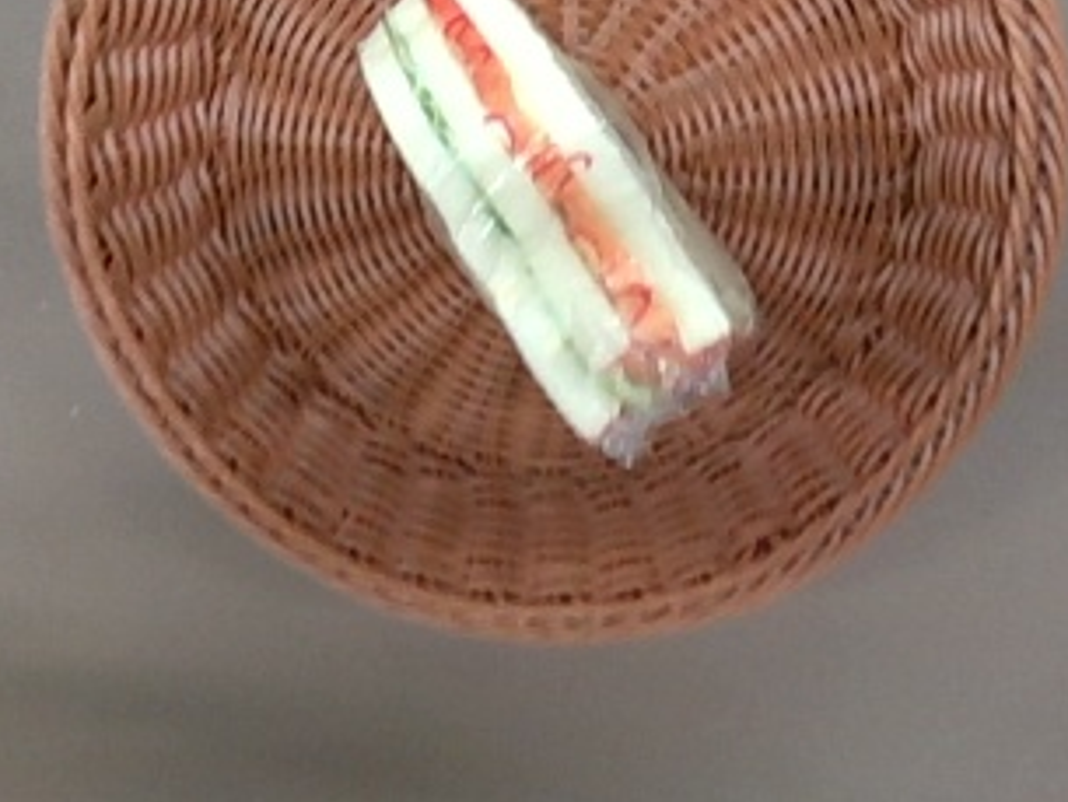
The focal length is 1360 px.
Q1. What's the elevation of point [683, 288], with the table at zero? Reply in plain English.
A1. Relative to the table, the height of point [683, 288] is 12.0 centimetres.

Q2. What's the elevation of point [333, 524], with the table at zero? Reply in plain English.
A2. Relative to the table, the height of point [333, 524] is 4.6 centimetres.

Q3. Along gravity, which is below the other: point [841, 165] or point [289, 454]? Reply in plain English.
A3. The one that's lower is point [841, 165].

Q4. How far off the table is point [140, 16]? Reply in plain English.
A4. Point [140, 16] is 4.2 centimetres above the table.

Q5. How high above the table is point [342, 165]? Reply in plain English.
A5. Measured up from the table, point [342, 165] is at 1.8 centimetres.

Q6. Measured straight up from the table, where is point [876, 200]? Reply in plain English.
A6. Point [876, 200] is 1.5 centimetres above the table.

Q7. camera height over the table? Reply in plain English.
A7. The lens's height over the table is 44.0 centimetres.

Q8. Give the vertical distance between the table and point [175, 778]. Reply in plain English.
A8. Measured up from the table, point [175, 778] is at 0.0 centimetres.

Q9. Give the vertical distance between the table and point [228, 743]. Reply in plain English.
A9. Point [228, 743] is 0.0 centimetres above the table.

